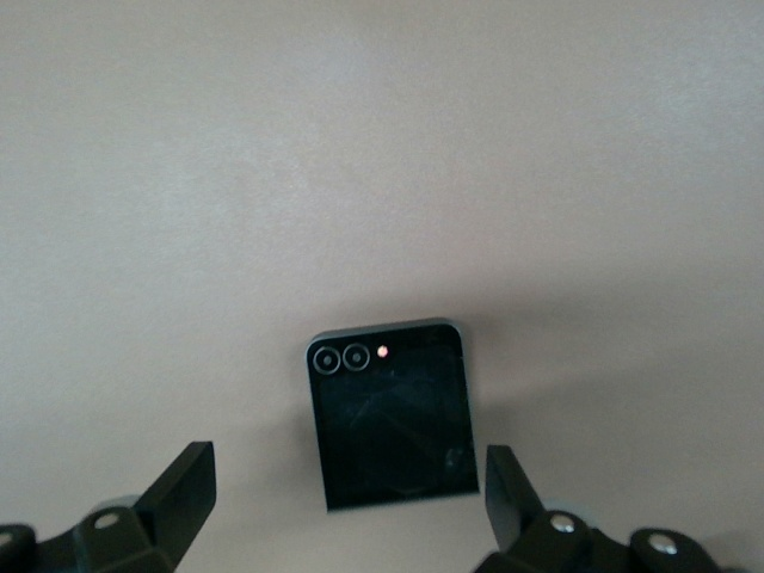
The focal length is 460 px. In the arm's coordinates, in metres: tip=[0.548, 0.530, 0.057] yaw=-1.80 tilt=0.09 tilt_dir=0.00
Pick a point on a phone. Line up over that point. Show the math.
Phone: pixel (388, 382)
Where the gripper would land: (362, 414)
Gap right in the image: about 0.012 m
Gap up in the image: about 0.015 m
Image right, in the arm's axes = (cos(yaw), sin(yaw)) = (cos(-1.80), sin(-1.80)) = (-0.227, -0.974)
Image up, in the arm's axes = (-sin(yaw), cos(yaw)) = (0.974, -0.227)
Move = gap right * image right + gap up * image up = 0.012 * (-0.227, -0.974) + 0.015 * (0.974, -0.227) = (0.012, -0.015) m
Target = tip + move = (0.548, 0.530) + (0.012, -0.015) = (0.560, 0.515) m
Distance to move = sqrt(0.012^2 + (-0.015)^2) = 0.019 m
Lined up before the move (within 0.02 m)? 0.019 < 0.02, so yes
